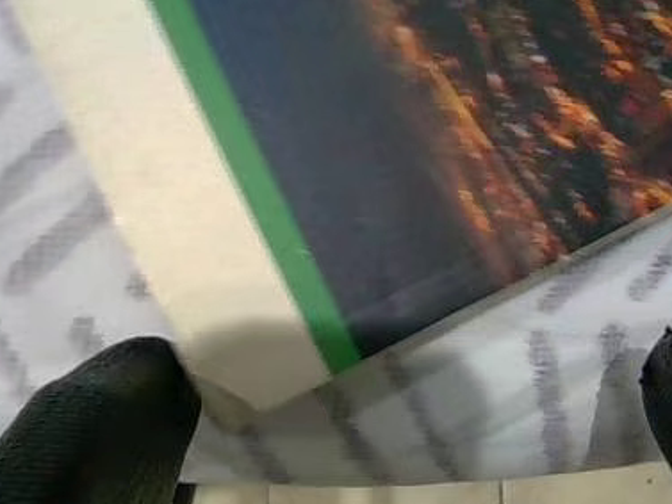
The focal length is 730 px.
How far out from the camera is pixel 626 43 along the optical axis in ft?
0.327

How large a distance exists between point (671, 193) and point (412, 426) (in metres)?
0.050

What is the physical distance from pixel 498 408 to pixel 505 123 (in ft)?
0.137

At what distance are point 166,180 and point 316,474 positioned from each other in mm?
49

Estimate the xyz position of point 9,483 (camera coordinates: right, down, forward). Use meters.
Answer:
(-0.029, 0.020, 0.064)

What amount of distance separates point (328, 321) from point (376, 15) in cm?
4.3

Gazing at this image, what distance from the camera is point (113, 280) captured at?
104 millimetres

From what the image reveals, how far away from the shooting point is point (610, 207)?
0.327 ft

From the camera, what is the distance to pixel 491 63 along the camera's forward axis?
10.0 cm

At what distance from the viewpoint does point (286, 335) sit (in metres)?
0.099

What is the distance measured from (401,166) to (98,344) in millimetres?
50

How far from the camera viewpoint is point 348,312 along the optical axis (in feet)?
0.323

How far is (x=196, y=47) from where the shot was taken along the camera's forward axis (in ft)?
0.330

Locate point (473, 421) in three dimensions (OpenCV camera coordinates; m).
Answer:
(0.021, 0.026, 0.107)

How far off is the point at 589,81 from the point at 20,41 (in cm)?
8.0

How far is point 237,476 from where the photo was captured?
0.113 m

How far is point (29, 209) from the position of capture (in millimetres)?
106

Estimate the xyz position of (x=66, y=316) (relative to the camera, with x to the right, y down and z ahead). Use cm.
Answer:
(-3.8, 0.9, 10.5)
